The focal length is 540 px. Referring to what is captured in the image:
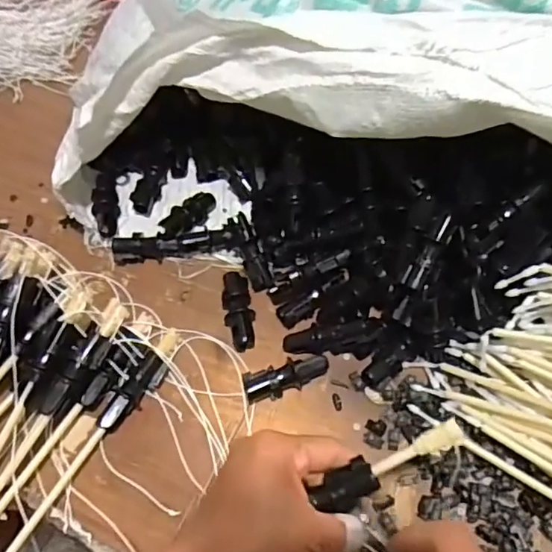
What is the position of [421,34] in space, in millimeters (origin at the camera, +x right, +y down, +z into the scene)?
(92, -153, 344)

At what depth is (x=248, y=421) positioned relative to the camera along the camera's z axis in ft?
1.362

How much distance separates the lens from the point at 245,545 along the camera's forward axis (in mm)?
261

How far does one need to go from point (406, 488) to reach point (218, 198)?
29.8 centimetres

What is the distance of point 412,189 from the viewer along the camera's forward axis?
0.422 m

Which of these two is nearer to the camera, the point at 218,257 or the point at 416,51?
the point at 416,51

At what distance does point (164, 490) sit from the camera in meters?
0.393

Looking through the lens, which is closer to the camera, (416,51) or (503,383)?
(416,51)

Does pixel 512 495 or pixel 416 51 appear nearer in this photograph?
pixel 416 51

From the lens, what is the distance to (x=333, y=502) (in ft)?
0.970

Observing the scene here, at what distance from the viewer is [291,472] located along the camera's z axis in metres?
0.286

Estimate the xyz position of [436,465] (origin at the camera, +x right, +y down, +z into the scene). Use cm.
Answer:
(11.6, 13.7, 39.3)

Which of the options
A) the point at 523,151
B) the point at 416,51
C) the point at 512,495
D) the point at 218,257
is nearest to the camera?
the point at 416,51

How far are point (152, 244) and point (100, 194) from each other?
0.247ft

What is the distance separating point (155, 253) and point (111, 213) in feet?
0.197

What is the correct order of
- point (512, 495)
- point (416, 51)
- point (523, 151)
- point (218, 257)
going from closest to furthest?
1. point (416, 51)
2. point (512, 495)
3. point (523, 151)
4. point (218, 257)

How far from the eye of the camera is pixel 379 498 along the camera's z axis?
387 mm

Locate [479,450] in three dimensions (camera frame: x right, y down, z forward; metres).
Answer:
(0.147, 0.126, 0.392)

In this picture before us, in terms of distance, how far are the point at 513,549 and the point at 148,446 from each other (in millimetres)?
265

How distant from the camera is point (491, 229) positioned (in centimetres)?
39.8

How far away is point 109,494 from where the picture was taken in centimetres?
39.3

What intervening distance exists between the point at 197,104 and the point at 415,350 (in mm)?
290

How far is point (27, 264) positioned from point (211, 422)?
0.184 metres
